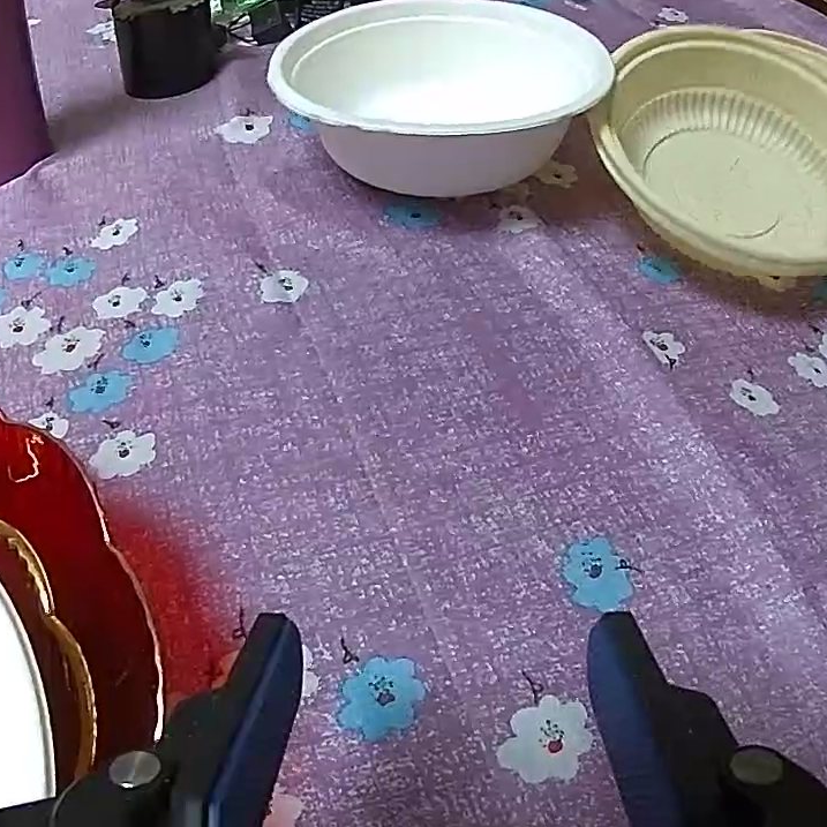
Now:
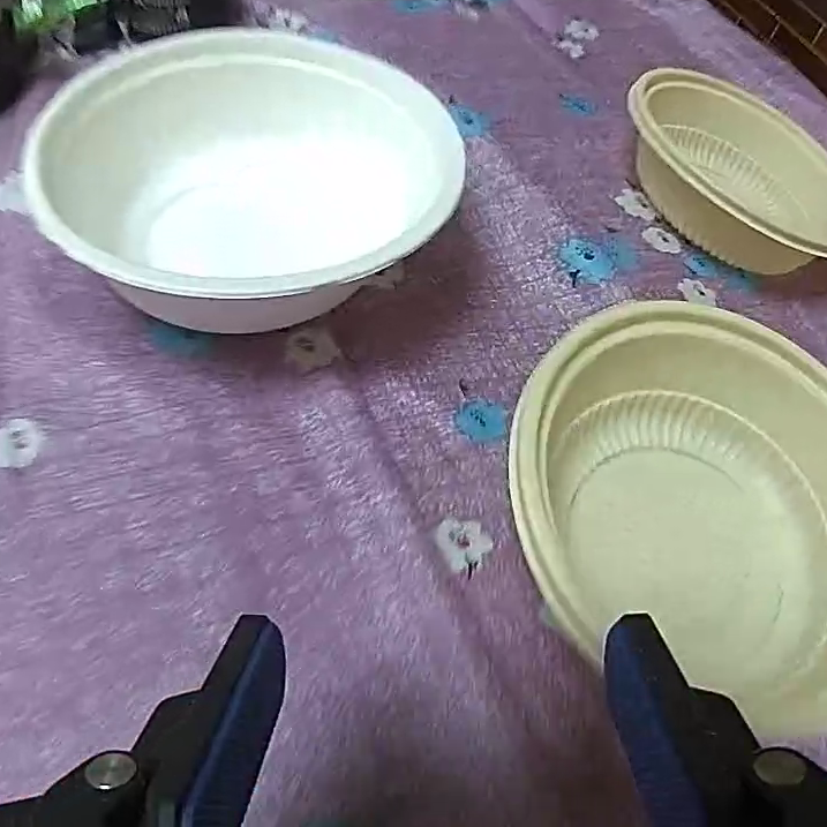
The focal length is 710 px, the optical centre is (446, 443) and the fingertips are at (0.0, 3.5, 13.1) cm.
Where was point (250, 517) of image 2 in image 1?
[493, 327]
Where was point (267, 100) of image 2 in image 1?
[448, 44]
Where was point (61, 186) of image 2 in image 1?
[304, 91]
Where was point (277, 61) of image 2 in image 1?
[450, 18]
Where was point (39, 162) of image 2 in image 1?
[282, 78]
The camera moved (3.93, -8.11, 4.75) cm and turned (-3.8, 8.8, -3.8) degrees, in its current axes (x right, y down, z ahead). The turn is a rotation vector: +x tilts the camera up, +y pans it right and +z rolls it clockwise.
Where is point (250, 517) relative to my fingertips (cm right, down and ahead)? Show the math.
In image 1: (493, 327)
Lens distortion: small
Without the rotation = (493, 327) rotated by (3.8, -8.8, 3.8) degrees = (393, 278)
Parallax in y = 278 - 517 = -239 px
Pixels from centre = 278 - 443 = -165 px
Depth = (focal length · move down - pixels from centre · move ahead) / parallax = (710 · (-8.11) - (-165) · 4.75) / (-239) = (-5758.1 - (-783.75)) / (-239) = -4974.35 / (-239) = 20.8 cm
Right of the camera ≈ -5.9 cm
Down from the camera ≈ 2.2 cm
Offset = (right, down, depth) - fingertips = (-5.9, 2.2, 20.8) - (0.0, 3.5, 13.1) = (-5.9, -1.3, 7.7) cm
Is that point where the fingertips would close? no
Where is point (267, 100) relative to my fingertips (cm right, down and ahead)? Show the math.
In image 1: (448, 44)
Lens distortion: too large to triangulate
Depth ≈ 26.2 cm
Right of the camera ≈ -7.4 cm
Down from the camera ≈ -14.1 cm
Offset = (right, down, depth) - fingertips = (-7.4, -14.1, 26.2) - (0.0, 3.5, 13.1) = (-7.4, -17.6, 13.1) cm
Is that point where the fingertips would close? no
